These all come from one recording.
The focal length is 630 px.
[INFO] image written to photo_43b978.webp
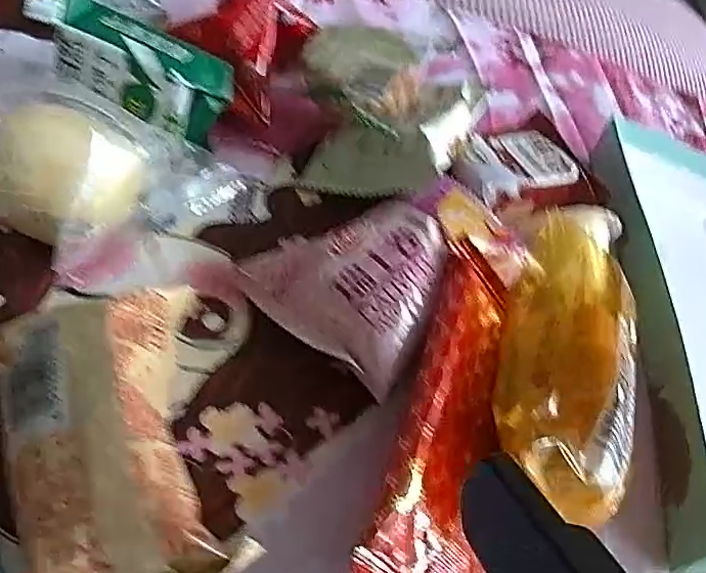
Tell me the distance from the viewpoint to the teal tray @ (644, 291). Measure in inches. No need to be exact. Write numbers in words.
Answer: Ten inches
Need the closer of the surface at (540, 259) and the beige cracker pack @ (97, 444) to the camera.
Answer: The beige cracker pack @ (97, 444)
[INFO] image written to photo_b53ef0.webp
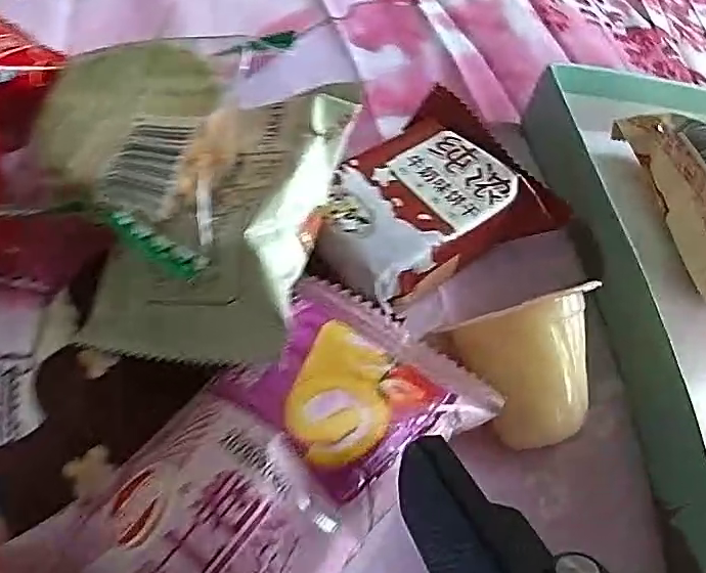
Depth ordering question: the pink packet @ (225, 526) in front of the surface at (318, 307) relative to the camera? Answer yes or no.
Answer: Yes
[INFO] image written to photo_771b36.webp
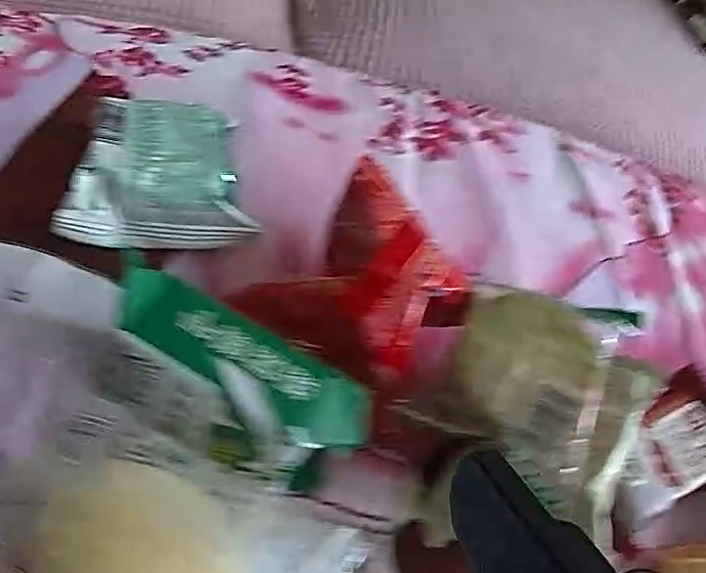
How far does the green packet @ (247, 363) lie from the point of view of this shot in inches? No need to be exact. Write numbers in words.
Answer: Six inches
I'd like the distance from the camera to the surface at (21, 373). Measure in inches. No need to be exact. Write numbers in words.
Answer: Seven inches
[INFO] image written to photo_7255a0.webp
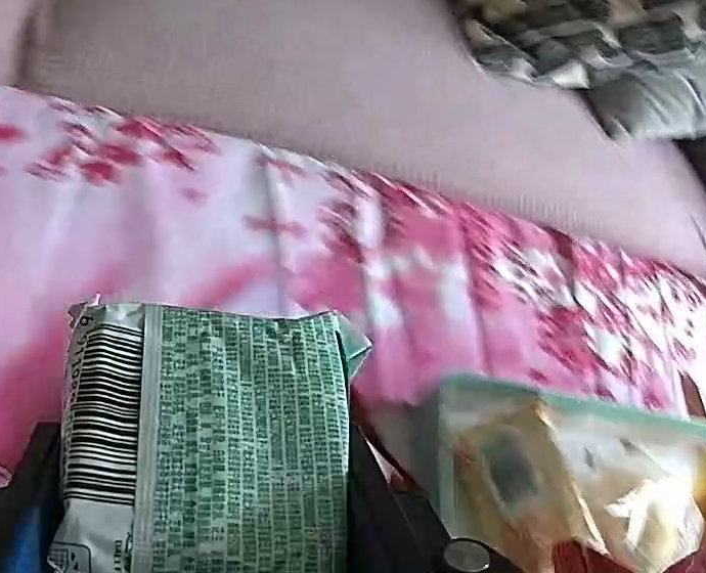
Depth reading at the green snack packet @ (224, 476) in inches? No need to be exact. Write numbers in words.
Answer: Four inches
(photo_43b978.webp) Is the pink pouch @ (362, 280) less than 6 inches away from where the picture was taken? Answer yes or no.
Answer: No
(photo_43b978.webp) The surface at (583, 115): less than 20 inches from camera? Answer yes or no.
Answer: Yes
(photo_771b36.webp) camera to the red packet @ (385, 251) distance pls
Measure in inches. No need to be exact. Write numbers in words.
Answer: Seven inches
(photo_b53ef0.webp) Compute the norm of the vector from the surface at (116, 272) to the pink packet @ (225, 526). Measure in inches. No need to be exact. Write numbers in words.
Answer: Three inches
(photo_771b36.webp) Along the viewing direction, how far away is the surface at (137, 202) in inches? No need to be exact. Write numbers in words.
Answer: Eight inches
